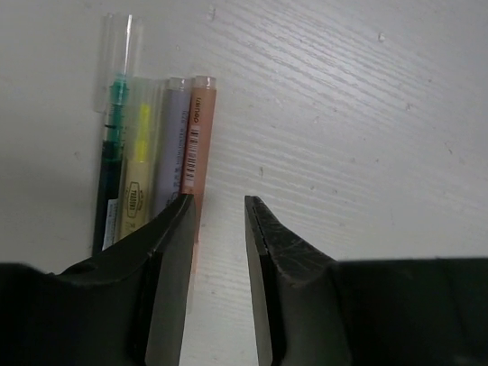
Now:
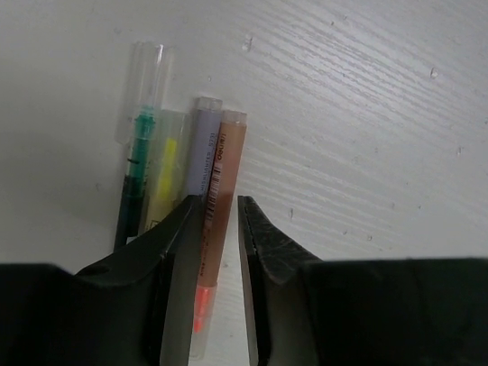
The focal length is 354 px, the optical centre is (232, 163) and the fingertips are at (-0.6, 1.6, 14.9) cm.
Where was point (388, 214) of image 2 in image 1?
[349, 168]
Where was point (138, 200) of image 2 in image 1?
[117, 164]
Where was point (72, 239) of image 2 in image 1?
[54, 206]
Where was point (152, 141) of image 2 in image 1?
[127, 106]
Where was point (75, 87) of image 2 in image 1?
[49, 59]
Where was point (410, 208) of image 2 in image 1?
[369, 162]
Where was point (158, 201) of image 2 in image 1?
[136, 163]
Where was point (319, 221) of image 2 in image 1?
[287, 178]
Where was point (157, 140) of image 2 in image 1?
[132, 105]
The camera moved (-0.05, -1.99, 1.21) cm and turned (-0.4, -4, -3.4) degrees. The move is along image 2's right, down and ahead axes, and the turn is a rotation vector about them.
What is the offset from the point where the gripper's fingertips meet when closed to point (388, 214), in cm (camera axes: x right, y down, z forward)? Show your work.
Same point in image 1: (349, 168)
Lens distortion: small
Without the rotation = (349, 168) rotated by (0.4, 4, 3.4) degrees = (377, 173)
Parallax in y = 173 - 214 = -41 px
Pixels from centre = 173 - 163 = 10 px
Depth = (focal length · move down - pixels from centre · move ahead) / parallax = (354 · (-1.99) - 10 · 1.21) / (-41) = (-704.46 - 12.1) / (-41) = -716.56 / (-41) = 17.5 cm
Right of the camera = (x - centre x) · depth / focal length = (388 - 232) · 17.5 / 354 = 7.7 cm
Down from the camera = (y - centre y) · depth / focal length = (214 - 163) · 17.5 / 354 = 2.5 cm
From the fingertips = (right, down, depth) - fingertips = (7.7, 2.5, 17.5) - (-0.6, 1.6, 14.9) = (8.3, 0.9, 2.6) cm
Between the fingers? no
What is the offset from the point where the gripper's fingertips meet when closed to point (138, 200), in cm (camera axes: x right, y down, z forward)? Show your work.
Same point in image 1: (117, 164)
Lens distortion: small
Without the rotation = (117, 164) rotated by (0.4, 4, 3.4) degrees = (144, 156)
Parallax in y = 156 - 200 = -44 px
Pixels from centre = 156 - 163 = -7 px
Depth = (focal length · move down - pixels from centre · move ahead) / parallax = (354 · (-1.99) - (-7) · 1.21) / (-44) = (-704.46 - (-8.47)) / (-44) = -695.99 / (-44) = 15.8 cm
Right of the camera = (x - centre x) · depth / focal length = (138 - 232) · 15.8 / 354 = -4.2 cm
Down from the camera = (y - centre y) · depth / focal length = (200 - 163) · 15.8 / 354 = 1.7 cm
From the fingertips = (right, down, depth) - fingertips = (-4.2, 1.7, 15.8) - (-0.6, 1.6, 14.9) = (-3.6, 0.1, 0.9) cm
Between the fingers? maybe
